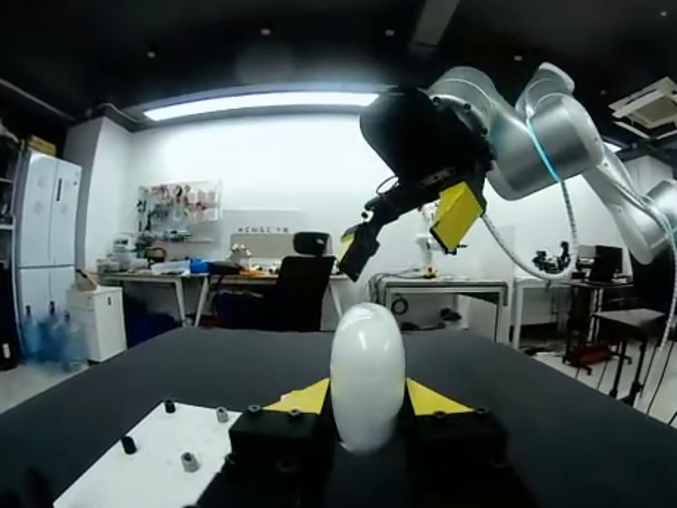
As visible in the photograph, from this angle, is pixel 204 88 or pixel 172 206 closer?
pixel 204 88

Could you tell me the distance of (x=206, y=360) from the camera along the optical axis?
43.5cm

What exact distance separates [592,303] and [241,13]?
4846 mm

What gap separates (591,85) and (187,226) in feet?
16.982

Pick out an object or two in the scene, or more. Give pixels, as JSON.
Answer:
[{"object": "case", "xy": [367, 369]}]

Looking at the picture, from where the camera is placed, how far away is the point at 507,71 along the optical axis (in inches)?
110.29

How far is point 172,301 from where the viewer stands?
2.891 meters

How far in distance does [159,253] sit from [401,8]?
354.2 cm

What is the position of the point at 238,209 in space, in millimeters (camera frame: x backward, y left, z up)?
(-3130, 1056, 472)

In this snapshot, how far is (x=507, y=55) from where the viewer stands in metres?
2.599

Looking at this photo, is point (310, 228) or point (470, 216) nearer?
point (470, 216)

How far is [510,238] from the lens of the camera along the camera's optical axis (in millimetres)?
2546

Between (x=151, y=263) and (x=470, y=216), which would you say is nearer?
(x=470, y=216)

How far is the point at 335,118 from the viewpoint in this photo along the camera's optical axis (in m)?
3.186

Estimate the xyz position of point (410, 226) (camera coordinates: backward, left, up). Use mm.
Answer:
(-3001, -707, 272)

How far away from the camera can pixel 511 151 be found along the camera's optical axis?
32.9 cm

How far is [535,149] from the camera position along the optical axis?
308 mm

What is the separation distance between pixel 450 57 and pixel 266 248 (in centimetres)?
292.9
